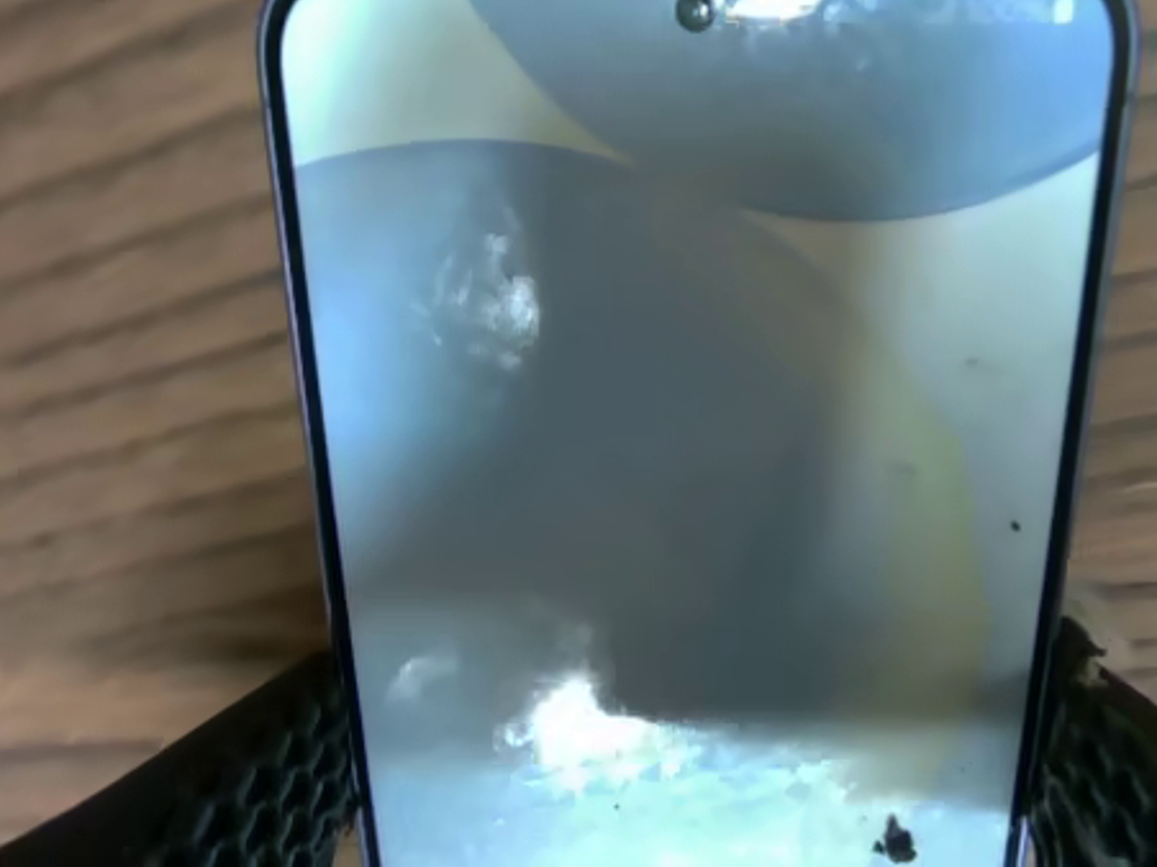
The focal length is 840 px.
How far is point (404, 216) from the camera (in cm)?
7.3
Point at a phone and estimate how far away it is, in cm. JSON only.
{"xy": [699, 185], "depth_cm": 7.0}
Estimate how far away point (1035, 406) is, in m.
0.075
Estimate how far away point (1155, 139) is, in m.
0.081
